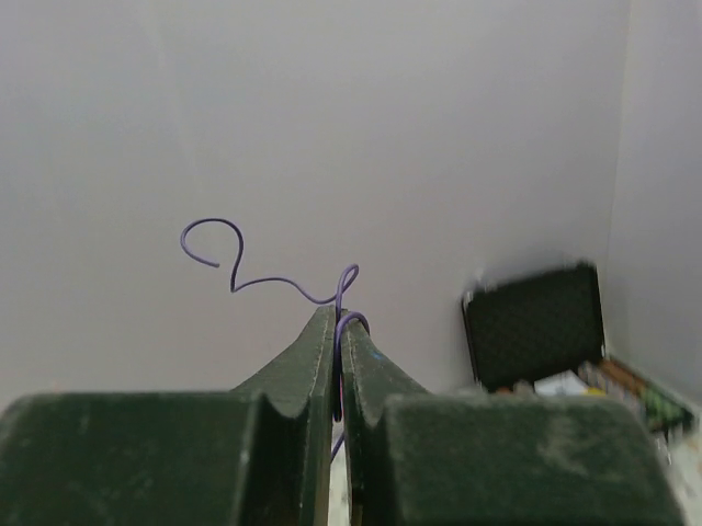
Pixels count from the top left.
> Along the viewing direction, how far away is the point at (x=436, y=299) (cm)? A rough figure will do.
~84 cm
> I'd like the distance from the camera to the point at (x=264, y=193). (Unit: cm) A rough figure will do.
~66 cm
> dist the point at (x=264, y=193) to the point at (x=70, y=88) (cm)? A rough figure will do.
~28 cm
